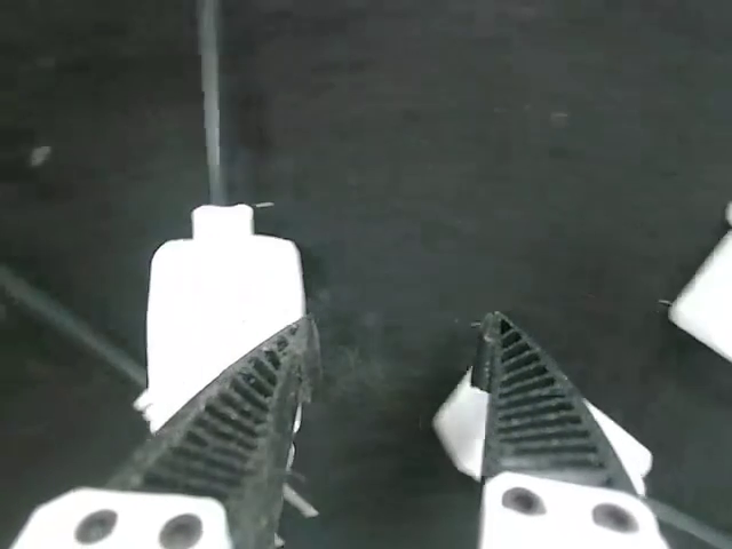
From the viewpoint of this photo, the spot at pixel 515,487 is 0.08 m away.
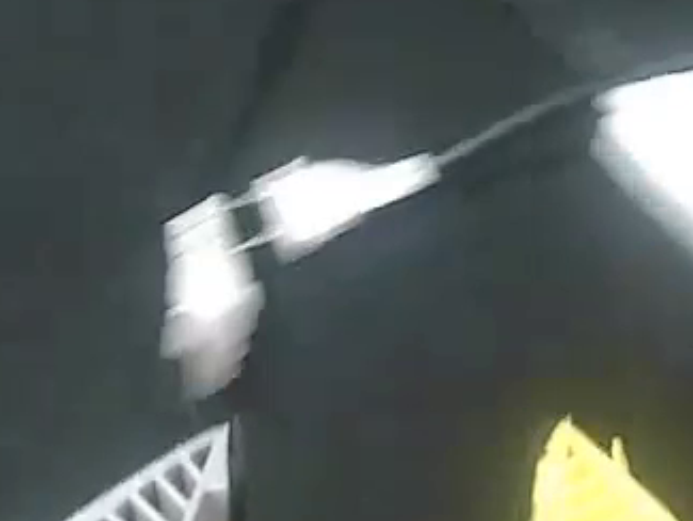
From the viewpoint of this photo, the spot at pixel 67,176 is 0.27 m away.
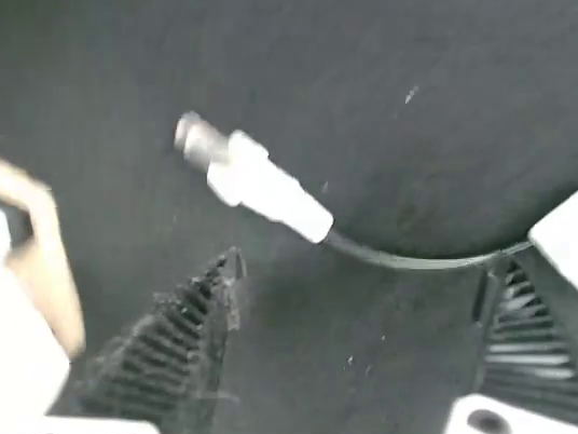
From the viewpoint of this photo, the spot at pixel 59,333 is 0.17 m away.
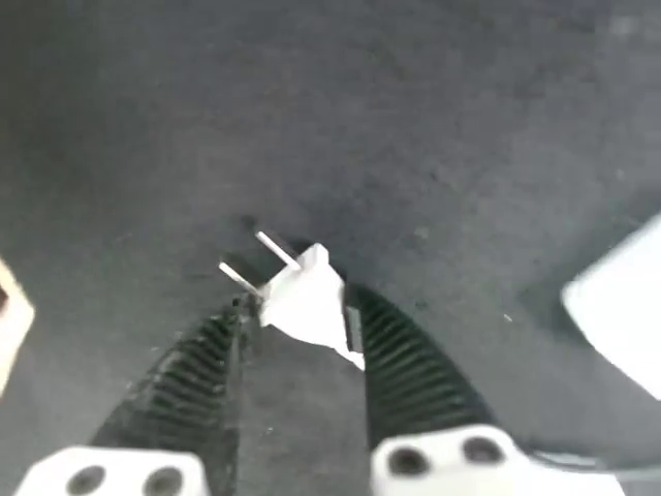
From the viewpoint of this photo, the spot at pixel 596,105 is 0.10 m away.
